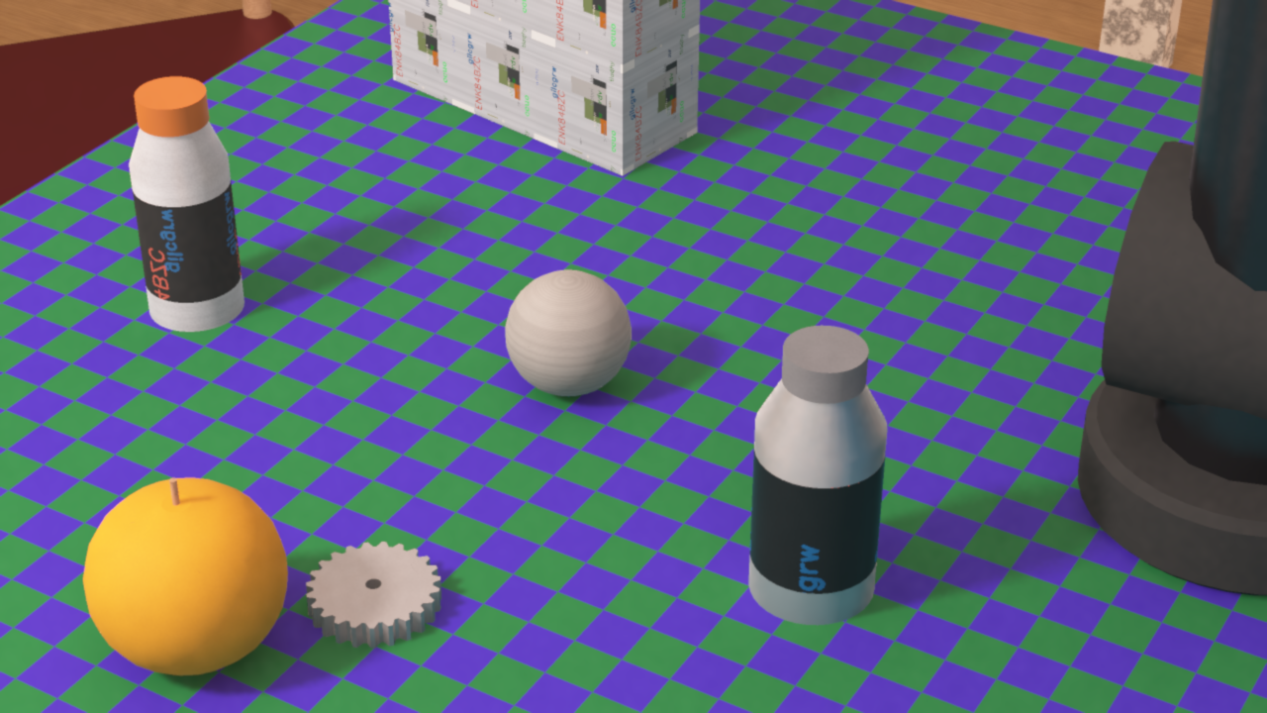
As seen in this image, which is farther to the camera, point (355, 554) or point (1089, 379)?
point (1089, 379)

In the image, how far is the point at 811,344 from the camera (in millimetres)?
793

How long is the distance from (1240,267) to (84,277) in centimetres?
52.1

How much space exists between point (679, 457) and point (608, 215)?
0.196m

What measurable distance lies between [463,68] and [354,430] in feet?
0.929

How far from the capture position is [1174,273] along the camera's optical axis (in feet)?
2.650

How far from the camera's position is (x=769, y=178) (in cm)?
110.6

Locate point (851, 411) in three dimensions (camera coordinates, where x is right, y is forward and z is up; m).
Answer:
(0.077, 0.789, -0.019)

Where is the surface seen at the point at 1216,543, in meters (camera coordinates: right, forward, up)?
(0.216, 0.832, -0.069)

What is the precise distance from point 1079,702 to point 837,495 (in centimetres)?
11.3

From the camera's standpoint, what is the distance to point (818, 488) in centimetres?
79.5

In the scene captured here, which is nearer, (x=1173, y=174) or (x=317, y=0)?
(x=1173, y=174)

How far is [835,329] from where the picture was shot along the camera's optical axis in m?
0.801

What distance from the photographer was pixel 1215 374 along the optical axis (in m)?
0.816

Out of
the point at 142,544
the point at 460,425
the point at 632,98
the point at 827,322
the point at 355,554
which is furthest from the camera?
the point at 632,98

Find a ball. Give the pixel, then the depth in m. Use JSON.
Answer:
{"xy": [568, 333], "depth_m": 0.917}

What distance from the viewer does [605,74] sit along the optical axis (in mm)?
1084

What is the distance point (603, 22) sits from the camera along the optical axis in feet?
3.507
